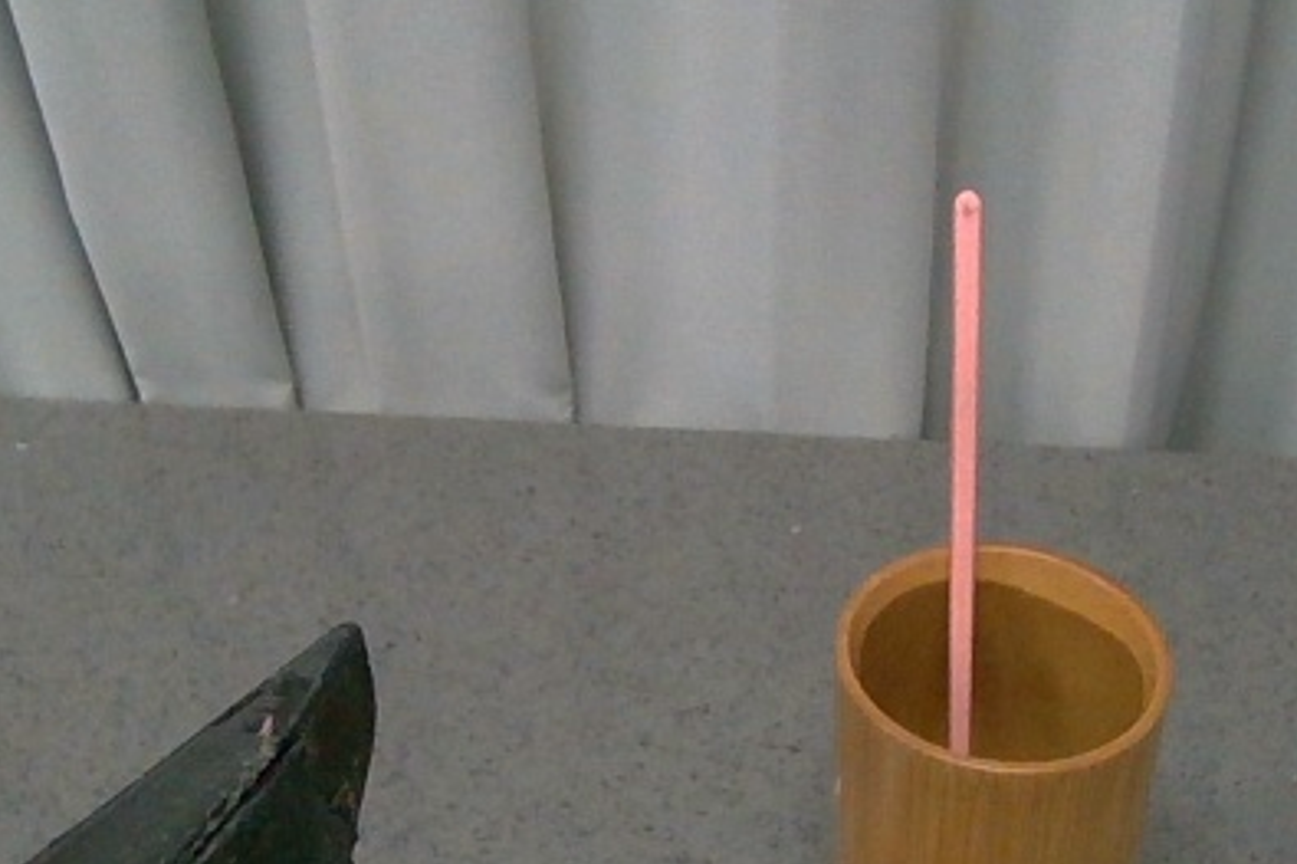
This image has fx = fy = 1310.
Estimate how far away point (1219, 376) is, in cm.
66.3
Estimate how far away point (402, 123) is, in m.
0.565
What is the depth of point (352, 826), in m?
0.096
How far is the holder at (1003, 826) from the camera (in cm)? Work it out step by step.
Physical span ~ 7.5 cm
Edges: (842, 819), (1144, 819)
Span in the image = 1144 - 842 = 302 px
Distance = focal length * physical span / span in the image = 1310 * 7.5 / 302 = 32.5 cm
